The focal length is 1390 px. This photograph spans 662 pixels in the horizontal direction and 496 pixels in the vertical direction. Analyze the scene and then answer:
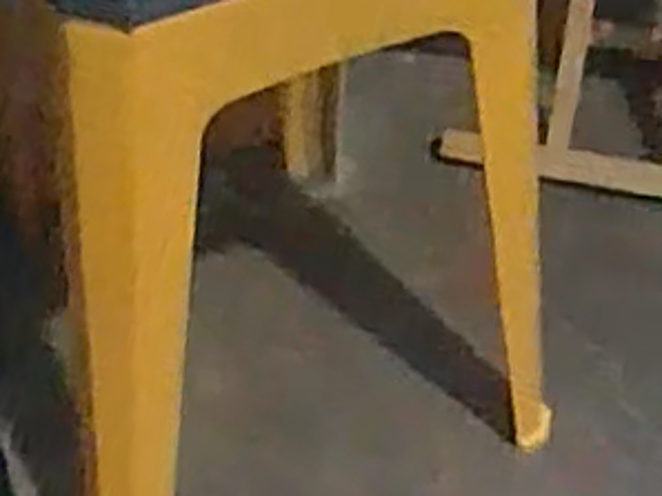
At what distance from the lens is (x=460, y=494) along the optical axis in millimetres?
1037

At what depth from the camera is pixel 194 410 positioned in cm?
106.7

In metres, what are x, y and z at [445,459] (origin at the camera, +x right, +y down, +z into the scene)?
(0.084, 0.156, 1.056)

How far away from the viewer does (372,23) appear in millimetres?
758

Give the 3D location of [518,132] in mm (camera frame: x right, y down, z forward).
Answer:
(121, -75, 905)

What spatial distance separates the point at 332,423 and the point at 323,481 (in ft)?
0.170

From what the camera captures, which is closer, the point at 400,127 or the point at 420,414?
the point at 420,414

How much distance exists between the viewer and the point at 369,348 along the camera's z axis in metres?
1.135

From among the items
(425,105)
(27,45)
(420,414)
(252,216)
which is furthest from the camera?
(425,105)

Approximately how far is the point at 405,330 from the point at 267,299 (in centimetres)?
11.6

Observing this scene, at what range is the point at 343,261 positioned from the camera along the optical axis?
1.203 meters

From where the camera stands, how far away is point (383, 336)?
1149mm

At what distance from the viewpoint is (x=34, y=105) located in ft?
2.843

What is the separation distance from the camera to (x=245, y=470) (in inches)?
40.63

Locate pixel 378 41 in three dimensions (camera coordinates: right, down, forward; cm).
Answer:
(2.7, -11.6, 77.3)

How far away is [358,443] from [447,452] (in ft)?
0.218

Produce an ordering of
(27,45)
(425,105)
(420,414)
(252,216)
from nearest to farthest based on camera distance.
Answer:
1. (27,45)
2. (420,414)
3. (252,216)
4. (425,105)

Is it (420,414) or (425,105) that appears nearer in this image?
(420,414)

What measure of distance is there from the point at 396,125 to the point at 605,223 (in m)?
0.248

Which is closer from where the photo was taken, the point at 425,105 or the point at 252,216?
the point at 252,216

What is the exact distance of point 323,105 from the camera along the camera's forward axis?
1.167 meters

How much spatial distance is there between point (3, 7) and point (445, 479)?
47.3 cm

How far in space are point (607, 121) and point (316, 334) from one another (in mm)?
494
